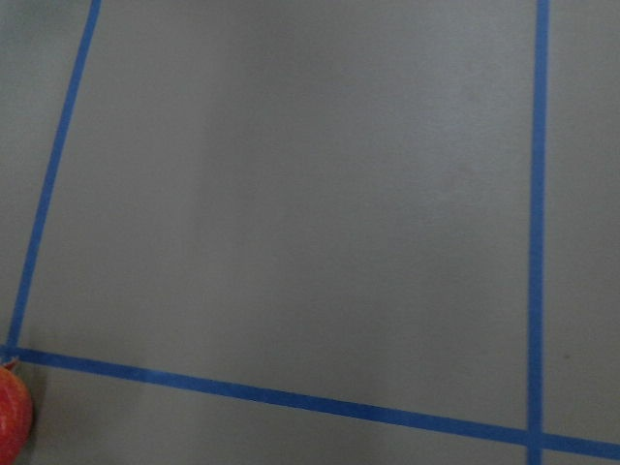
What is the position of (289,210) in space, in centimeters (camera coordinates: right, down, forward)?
(-1.7, -1.7, 37.0)

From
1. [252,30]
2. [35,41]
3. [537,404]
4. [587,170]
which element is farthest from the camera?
[35,41]

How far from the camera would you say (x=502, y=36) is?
378mm

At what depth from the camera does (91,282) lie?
380 millimetres

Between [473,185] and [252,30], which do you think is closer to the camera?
[473,185]

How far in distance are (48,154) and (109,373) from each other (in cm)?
20.8

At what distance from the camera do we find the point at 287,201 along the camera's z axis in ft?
1.22

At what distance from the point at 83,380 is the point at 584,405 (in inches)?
14.94

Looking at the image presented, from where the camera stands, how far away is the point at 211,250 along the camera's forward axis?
1.219 feet

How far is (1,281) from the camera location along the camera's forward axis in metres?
0.39

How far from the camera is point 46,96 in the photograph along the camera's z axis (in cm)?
42.6

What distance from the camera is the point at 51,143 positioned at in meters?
0.41

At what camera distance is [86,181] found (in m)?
0.40

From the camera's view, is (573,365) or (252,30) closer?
(573,365)

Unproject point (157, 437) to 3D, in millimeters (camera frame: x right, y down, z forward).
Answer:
(-118, 160, 345)

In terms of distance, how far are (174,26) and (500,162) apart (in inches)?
12.59

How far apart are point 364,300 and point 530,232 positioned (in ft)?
0.45

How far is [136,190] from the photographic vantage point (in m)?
0.39

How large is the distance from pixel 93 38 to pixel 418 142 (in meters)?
0.33

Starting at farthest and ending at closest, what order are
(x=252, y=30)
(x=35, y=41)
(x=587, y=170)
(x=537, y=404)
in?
(x=35, y=41)
(x=252, y=30)
(x=587, y=170)
(x=537, y=404)

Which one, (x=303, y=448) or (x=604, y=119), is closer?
(x=303, y=448)

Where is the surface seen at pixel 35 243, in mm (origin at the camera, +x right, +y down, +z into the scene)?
(-243, 11, 395)

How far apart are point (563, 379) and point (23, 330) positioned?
16.85 inches
